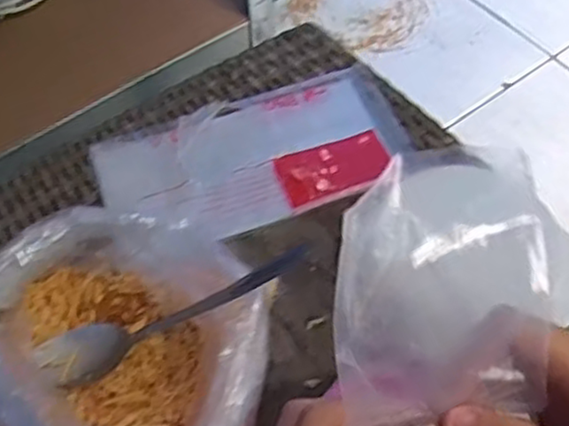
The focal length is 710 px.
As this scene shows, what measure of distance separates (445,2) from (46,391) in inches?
41.38

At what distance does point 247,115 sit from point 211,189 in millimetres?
67

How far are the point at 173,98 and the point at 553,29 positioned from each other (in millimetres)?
984

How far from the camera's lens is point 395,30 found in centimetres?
117.4

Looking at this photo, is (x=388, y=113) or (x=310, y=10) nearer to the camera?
(x=388, y=113)

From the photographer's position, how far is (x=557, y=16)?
129.7cm

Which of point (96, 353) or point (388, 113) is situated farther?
point (388, 113)

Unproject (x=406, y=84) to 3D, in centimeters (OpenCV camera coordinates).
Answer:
(20.1, -21.2, 116.8)

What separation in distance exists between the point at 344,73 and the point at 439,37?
681 millimetres

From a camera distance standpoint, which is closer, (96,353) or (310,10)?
(96,353)

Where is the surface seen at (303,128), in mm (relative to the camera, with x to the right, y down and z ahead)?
(14, -62, 521)

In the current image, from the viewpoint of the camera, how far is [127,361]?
390mm

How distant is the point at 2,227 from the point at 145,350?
168 mm

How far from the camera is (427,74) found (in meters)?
1.169

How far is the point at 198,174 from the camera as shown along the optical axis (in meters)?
0.497

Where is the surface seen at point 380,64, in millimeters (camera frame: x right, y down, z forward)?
(158, -243, 1164)

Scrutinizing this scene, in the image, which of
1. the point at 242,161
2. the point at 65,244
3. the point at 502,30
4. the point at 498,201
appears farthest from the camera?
the point at 502,30

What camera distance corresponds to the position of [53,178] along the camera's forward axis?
50.8 cm

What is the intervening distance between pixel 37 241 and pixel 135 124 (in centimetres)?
19.3

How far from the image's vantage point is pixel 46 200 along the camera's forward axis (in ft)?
1.639

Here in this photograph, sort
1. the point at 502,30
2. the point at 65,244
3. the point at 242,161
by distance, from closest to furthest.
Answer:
1. the point at 65,244
2. the point at 242,161
3. the point at 502,30

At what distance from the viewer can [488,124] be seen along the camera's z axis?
1077 mm

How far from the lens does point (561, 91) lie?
1.088 m
